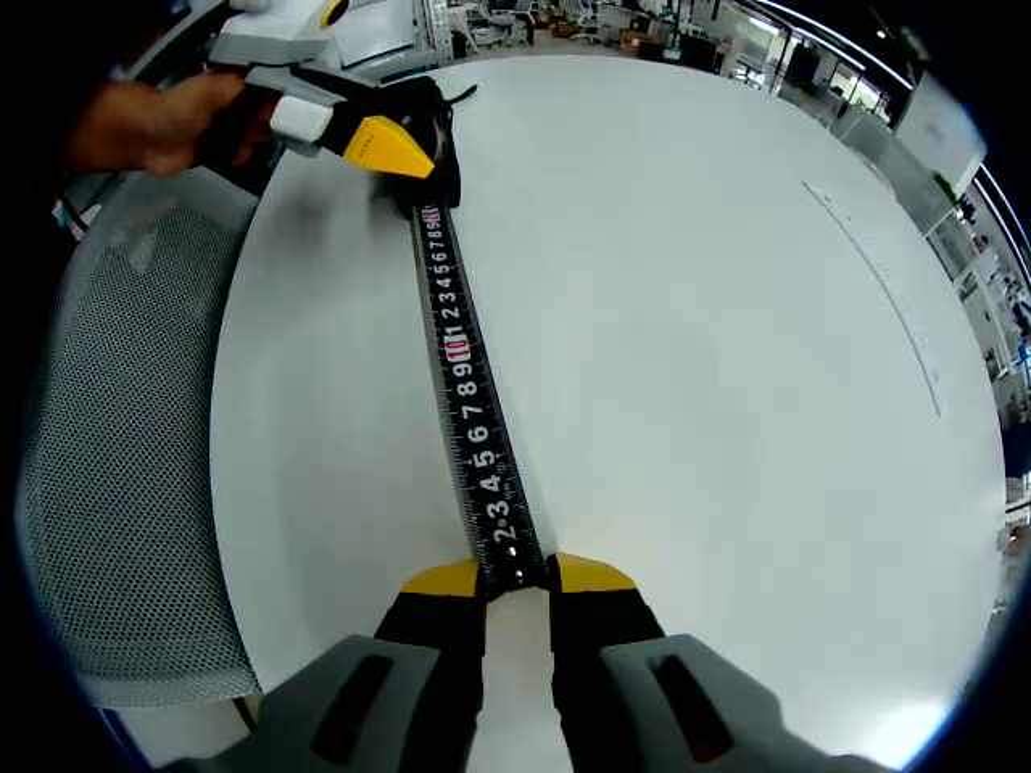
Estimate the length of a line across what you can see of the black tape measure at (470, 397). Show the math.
True span: about 2.3 cm
Edge pixels: (440, 406), (494, 391)
Span in pixels = sqrt((494 - 440)^2 + (406 - 391)^2) = 56 px
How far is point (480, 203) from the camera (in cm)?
19.6
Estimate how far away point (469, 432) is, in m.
0.128
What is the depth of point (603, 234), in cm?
18.4
